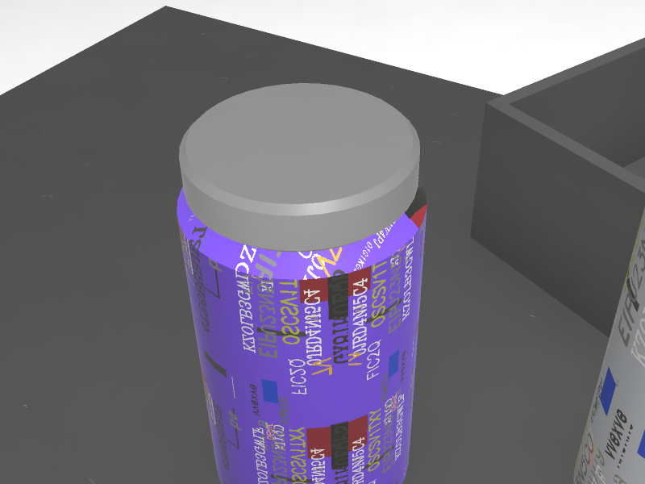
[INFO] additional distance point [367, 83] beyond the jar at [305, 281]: 0.330 m
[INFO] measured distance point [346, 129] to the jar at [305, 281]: 0.046 m
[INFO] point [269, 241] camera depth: 0.211 m
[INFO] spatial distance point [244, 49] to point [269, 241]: 0.399 m
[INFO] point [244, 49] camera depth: 0.586 m
